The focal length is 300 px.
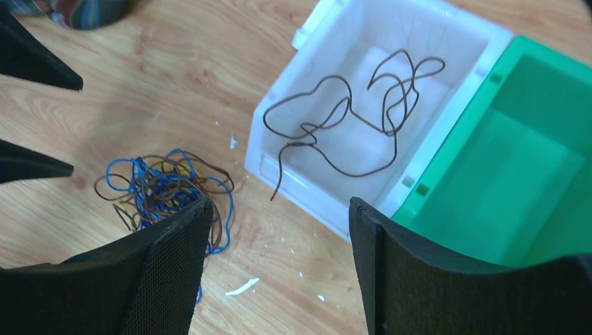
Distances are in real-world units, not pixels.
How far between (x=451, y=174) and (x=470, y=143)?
33 millimetres

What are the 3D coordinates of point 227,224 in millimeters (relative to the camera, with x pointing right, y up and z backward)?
(-63, -56, -285)

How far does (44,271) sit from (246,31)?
1.038ft

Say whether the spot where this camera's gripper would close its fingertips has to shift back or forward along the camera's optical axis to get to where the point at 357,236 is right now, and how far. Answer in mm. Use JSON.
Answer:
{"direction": "back", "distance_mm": 20}

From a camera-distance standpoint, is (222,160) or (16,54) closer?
(16,54)

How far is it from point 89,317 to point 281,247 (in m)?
0.22

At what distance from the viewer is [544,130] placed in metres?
0.25

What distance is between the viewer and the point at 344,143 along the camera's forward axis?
0.28m

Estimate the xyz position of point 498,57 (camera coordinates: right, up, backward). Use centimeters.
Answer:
(13.7, 7.2, -19.8)

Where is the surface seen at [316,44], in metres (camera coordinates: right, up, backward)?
(0.017, 0.090, -0.221)

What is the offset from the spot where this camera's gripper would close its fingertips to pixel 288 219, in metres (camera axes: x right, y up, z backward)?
(0.002, -0.030, -0.129)

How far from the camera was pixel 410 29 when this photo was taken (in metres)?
0.24

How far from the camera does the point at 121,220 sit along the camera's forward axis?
30.3cm

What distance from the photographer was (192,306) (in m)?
0.12

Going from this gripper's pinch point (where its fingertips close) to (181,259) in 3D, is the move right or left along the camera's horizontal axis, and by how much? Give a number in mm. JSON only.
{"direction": "left", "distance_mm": 34}

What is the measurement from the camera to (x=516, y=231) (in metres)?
0.24

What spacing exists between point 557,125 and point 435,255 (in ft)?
0.78

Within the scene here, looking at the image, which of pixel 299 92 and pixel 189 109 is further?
pixel 189 109

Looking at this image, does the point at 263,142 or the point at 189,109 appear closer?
the point at 263,142

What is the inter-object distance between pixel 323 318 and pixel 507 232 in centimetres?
17.0

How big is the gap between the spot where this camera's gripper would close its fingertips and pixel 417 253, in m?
0.08

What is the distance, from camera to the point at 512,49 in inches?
7.72

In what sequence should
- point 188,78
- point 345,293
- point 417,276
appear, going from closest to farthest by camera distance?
point 417,276
point 345,293
point 188,78

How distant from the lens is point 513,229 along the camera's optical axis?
245 mm

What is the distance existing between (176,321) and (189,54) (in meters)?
0.29

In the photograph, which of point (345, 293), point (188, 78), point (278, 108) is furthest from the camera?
point (188, 78)

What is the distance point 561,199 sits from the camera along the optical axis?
24.2cm
